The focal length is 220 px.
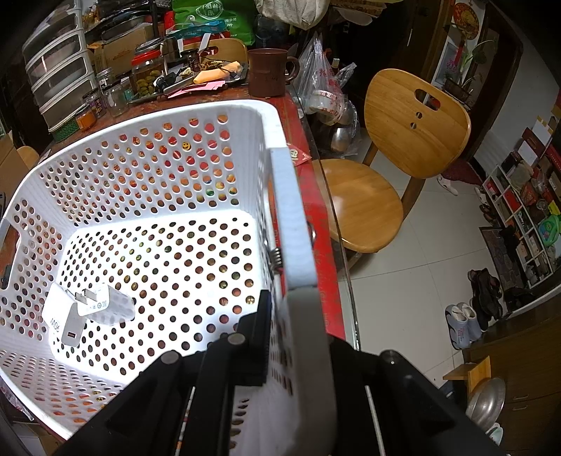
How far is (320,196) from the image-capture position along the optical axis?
0.27m

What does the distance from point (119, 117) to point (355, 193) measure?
32.58 inches

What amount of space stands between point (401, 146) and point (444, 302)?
0.96m

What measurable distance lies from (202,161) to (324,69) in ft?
2.25

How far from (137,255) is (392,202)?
82.9 cm

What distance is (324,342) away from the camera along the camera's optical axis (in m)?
0.06

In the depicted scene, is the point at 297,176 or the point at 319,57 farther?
the point at 319,57

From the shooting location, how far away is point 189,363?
67mm

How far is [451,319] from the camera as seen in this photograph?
0.91 metres

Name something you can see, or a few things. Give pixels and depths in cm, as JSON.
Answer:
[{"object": "white perforated basket", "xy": [224, 116], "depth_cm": 15.0}, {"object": "wooden chair", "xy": [385, 168], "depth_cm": 136.9}, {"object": "brown mug", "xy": [268, 72], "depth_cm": 36.9}]

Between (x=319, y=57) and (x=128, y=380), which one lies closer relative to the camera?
(x=128, y=380)

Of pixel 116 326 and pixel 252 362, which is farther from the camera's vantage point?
pixel 116 326

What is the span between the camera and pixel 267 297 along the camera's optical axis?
0.11m

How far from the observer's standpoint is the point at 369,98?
2.052 ft

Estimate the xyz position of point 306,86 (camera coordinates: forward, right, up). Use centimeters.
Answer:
(61.4, 10.0, 54.5)

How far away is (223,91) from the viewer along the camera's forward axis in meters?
0.44

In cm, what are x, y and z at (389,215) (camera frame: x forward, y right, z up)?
(71.8, 41.3, 9.5)

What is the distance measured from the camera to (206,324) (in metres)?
0.18
